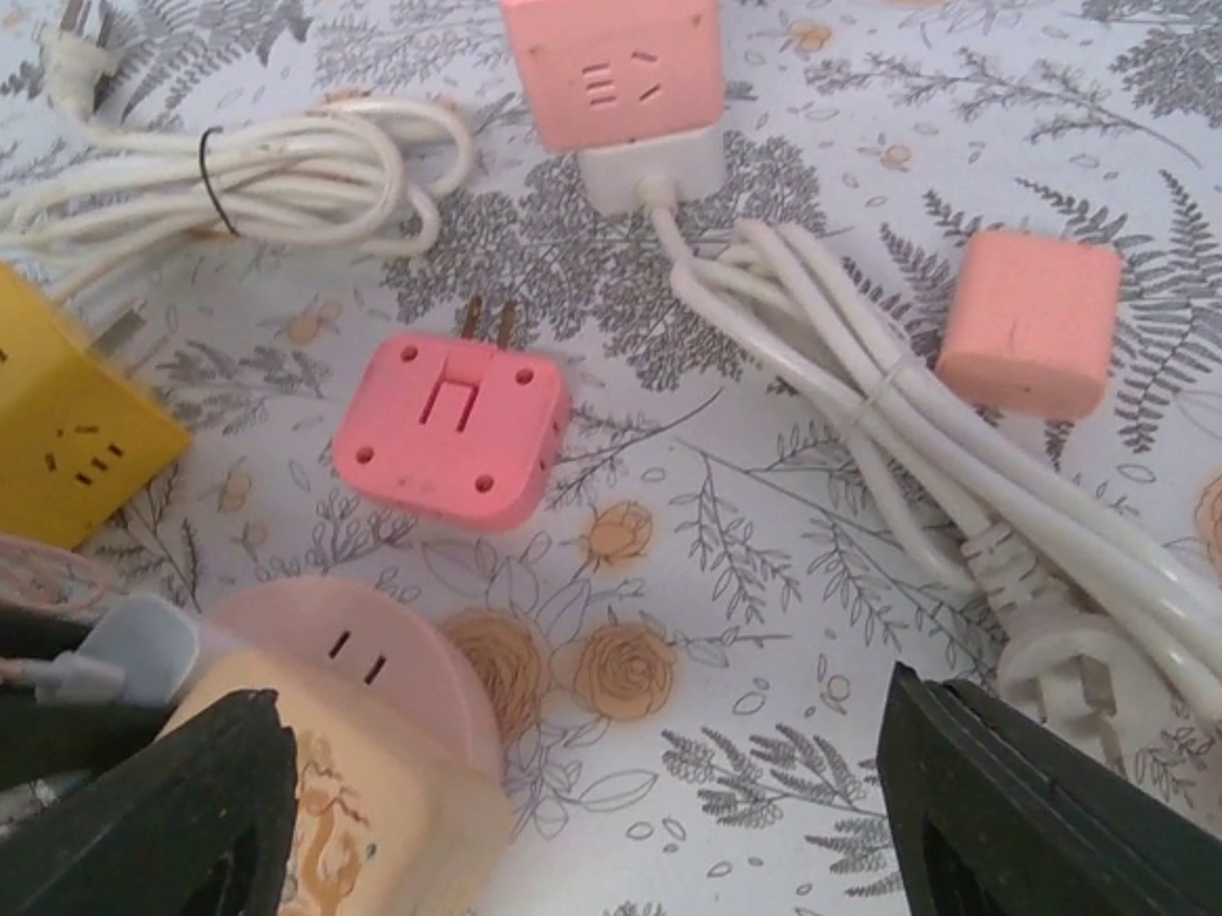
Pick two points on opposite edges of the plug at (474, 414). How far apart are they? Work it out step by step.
True size ≈ 6.7 cm
Opposite edges: (366, 371), (559, 448)
Size in pixels = √((559 - 366)² + (448 - 371)²) = 208 px
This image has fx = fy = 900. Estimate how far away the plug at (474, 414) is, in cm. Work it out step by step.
Distance = focal length · true size / size in pixels = 900 · 6.7 / 208 = 29.0 cm
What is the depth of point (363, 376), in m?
0.286
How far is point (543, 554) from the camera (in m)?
0.265
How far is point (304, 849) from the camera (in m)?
0.154
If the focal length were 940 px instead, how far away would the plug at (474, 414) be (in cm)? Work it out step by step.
Distance = focal length · true size / size in pixels = 940 · 6.7 / 208 = 30.3 cm
